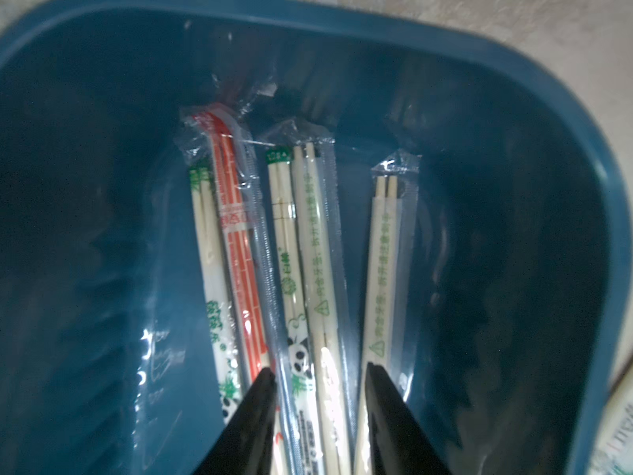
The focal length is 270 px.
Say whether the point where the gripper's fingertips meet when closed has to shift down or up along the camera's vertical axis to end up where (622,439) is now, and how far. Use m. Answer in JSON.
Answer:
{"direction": "down", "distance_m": 0.042}

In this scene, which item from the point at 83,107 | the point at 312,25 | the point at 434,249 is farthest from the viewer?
the point at 434,249

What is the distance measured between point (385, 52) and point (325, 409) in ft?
0.444

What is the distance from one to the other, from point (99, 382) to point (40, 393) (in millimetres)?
23

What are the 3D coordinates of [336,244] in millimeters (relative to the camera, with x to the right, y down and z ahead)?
(9, 3, 124)

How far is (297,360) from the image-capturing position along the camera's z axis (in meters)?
0.127

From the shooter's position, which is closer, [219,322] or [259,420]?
[259,420]

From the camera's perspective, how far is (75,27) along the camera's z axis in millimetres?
67

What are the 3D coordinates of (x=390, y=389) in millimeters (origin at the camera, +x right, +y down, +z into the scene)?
(23, 44, 82)

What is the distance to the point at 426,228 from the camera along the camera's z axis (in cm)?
12.0

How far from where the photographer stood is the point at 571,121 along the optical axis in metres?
0.054

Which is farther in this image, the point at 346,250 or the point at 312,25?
the point at 346,250

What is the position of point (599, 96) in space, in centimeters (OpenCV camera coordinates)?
(12.6, -5.9, 11.2)

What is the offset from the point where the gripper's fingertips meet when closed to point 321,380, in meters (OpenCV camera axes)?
(-0.001, 0.015, 0.031)

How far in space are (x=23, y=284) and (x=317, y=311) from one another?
0.334ft

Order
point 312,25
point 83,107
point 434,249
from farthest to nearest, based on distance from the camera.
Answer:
point 434,249 > point 83,107 > point 312,25

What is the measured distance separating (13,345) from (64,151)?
0.060 metres

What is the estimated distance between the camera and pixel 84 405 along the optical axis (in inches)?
4.62

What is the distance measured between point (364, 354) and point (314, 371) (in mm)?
25

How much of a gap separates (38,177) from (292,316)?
0.326 feet

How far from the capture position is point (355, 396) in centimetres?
13.1

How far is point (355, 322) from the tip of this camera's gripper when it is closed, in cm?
3.7

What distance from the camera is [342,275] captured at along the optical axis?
0.126 m

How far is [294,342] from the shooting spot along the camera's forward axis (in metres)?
0.127

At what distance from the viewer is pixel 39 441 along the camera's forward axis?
10.2cm

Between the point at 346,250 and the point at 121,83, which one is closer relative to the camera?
the point at 121,83

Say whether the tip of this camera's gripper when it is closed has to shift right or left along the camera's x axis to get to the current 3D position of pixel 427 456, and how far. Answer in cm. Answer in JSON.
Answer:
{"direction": "right", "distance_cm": 2.2}
